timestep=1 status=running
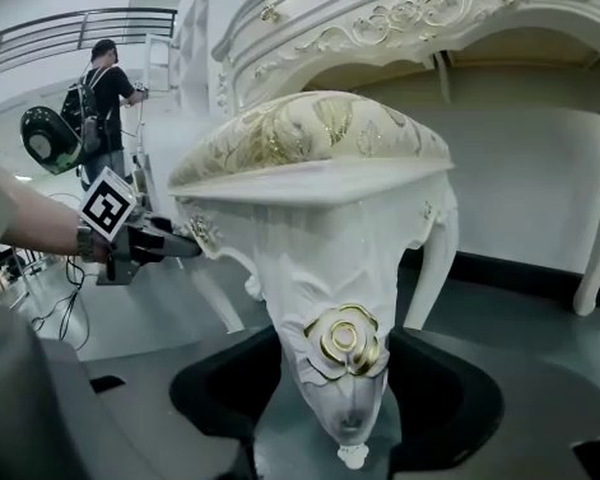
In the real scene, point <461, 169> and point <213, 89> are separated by 1254 mm, point to point.
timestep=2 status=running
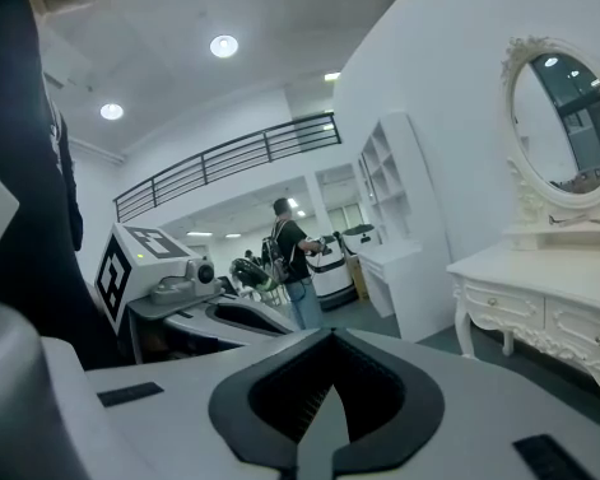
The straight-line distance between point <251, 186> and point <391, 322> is 3361 mm.
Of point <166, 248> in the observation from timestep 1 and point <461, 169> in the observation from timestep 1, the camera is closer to point <166, 248> in the observation from timestep 1.
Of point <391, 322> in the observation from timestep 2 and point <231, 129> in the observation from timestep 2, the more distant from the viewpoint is point <231, 129> in the observation from timestep 2.
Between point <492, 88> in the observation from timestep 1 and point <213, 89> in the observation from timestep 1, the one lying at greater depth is point <213, 89> in the observation from timestep 1.
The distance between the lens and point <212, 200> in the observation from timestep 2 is 3908 mm.
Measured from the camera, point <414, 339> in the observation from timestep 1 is 61 mm away.
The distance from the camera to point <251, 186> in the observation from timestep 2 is 3772 mm.
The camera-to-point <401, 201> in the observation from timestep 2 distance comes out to 1819 mm.
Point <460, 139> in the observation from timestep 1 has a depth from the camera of 359 mm.
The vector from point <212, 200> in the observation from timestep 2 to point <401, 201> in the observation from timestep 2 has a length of 3588 mm.
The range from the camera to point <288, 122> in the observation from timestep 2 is 3575 mm.
